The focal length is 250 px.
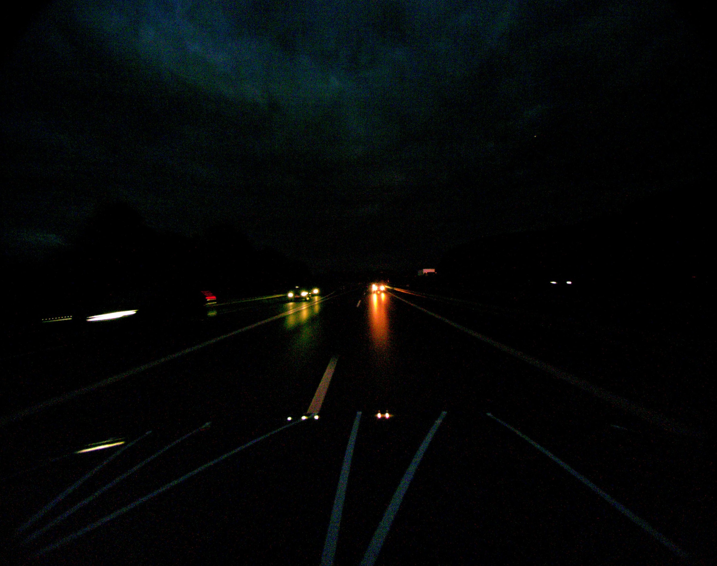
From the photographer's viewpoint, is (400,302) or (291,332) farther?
(400,302)

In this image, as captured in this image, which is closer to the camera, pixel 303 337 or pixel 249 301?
pixel 303 337

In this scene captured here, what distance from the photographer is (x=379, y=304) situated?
18645 mm

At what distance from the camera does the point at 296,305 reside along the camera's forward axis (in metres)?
20.5

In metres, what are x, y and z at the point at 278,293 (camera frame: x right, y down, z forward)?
(-11.98, 1.14, 37.30)

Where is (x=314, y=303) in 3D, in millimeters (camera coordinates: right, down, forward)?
(-3842, 1527, 21373)

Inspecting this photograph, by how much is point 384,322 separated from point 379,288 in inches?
1345

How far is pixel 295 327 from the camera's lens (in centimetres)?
982

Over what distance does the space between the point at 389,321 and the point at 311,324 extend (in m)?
3.31

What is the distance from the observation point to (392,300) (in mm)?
22063

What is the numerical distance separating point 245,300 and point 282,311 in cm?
712

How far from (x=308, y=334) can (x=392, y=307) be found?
29.2ft

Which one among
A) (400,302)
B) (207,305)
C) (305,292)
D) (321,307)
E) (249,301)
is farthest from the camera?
(305,292)

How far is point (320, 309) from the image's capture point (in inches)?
644

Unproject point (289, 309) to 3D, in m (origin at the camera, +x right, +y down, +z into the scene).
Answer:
(-4.84, 1.61, 17.36)

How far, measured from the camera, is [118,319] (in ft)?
21.3

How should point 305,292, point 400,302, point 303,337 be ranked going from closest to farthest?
point 303,337, point 400,302, point 305,292

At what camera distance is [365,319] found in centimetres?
1154

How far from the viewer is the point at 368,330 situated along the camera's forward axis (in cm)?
869

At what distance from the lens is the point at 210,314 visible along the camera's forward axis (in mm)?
10239

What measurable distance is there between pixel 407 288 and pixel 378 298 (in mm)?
4330

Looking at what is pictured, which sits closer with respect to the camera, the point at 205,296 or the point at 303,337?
the point at 303,337

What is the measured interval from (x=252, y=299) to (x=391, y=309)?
1432cm
